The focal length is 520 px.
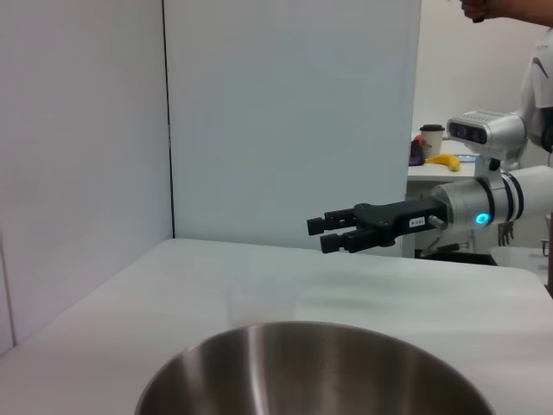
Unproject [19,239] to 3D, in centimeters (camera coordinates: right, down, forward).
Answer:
(-26.7, 3.1, 56.4)

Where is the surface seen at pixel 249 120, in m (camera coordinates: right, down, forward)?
(-0.035, -0.144, 0.849)

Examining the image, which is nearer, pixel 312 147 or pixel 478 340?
pixel 478 340

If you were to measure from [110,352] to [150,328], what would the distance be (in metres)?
0.06

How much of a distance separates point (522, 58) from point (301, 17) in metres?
1.92

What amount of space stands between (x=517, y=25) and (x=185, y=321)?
2.25 meters

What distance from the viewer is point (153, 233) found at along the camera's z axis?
0.88 metres

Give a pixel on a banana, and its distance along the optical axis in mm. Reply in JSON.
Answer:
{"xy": [445, 161], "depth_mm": 1896}

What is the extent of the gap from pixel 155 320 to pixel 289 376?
275 millimetres

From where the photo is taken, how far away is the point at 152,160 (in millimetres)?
846

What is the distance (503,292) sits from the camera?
699 millimetres

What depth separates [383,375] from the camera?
0.39m

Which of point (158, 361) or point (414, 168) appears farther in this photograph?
point (414, 168)

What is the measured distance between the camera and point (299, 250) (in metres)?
0.87

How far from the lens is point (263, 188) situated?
87.6 centimetres

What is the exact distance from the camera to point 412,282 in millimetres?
734

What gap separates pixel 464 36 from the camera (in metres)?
2.37

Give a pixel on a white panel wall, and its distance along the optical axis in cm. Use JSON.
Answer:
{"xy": [285, 121], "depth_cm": 83.4}

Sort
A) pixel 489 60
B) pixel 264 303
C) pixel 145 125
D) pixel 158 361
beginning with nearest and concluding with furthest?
1. pixel 158 361
2. pixel 264 303
3. pixel 145 125
4. pixel 489 60

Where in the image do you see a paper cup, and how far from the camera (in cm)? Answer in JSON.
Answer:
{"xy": [429, 139], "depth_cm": 197.7}
